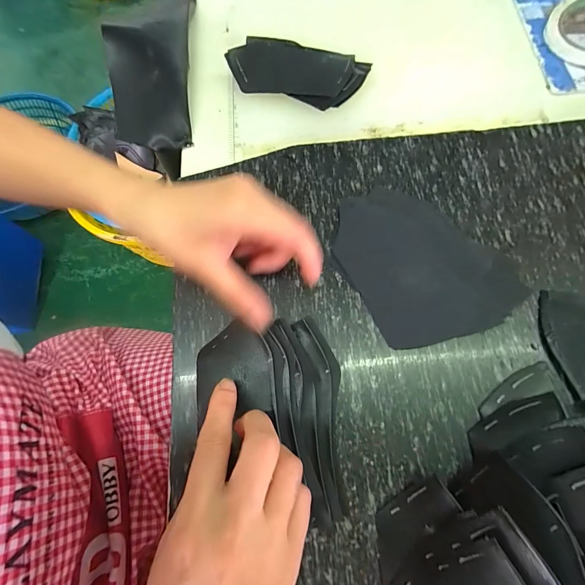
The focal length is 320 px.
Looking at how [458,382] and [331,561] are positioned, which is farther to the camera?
[458,382]

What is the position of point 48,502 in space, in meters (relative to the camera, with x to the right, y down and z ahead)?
(-0.162, 0.140, 0.210)

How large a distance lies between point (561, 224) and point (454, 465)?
219 millimetres

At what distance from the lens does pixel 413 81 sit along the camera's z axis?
0.42m

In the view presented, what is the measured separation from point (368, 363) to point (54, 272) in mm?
1261

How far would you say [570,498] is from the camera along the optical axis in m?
0.17

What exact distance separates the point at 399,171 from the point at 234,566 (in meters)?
0.31

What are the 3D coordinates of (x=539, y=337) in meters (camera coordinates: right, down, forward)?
(0.188, 0.035, 0.241)

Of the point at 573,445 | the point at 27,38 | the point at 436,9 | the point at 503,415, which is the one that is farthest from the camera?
the point at 27,38

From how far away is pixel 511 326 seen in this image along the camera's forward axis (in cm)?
24.3

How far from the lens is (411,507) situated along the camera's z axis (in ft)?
0.66

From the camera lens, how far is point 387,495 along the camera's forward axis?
8.21 inches

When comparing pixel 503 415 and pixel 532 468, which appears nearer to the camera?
pixel 532 468

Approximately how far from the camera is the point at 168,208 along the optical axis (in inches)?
8.17

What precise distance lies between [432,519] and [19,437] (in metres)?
0.26

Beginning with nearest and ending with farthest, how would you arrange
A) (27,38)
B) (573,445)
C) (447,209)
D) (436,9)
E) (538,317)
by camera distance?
1. (573,445)
2. (538,317)
3. (447,209)
4. (436,9)
5. (27,38)

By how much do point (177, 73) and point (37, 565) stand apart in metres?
0.41

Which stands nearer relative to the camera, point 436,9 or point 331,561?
point 331,561

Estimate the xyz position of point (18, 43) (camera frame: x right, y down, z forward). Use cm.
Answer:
(-139.0, -126.7, 160.4)

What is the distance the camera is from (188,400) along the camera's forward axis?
9.18 inches

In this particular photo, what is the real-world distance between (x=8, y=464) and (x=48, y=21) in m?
2.28

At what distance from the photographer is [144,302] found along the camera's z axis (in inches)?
42.06

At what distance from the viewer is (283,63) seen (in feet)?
1.05
